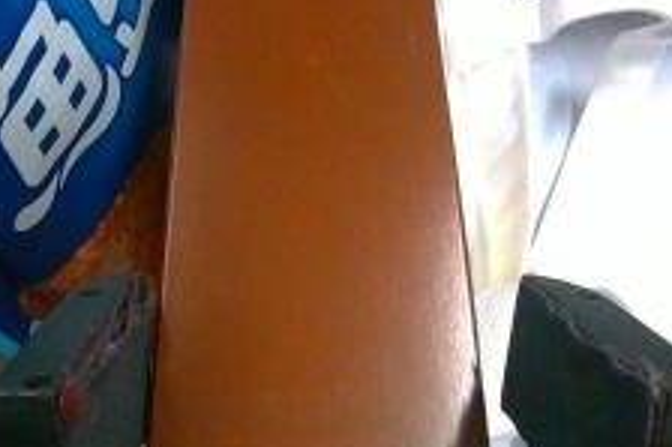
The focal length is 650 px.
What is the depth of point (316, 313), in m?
0.102
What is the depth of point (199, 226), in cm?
11.2
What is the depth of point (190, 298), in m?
0.104
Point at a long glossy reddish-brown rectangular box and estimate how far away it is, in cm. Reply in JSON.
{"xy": [316, 223], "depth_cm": 11.2}
